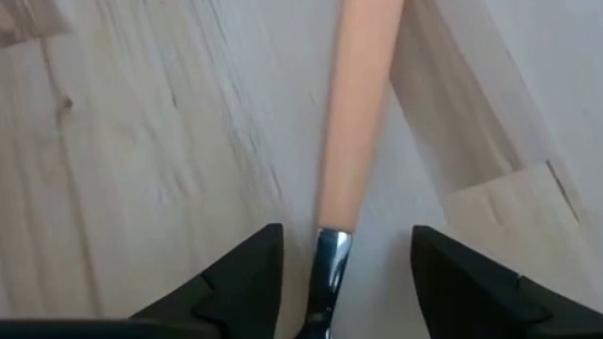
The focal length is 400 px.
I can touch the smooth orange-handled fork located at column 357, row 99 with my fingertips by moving 2 mm right, 36 mm up and 15 mm forward.
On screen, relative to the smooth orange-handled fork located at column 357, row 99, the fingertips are lower.
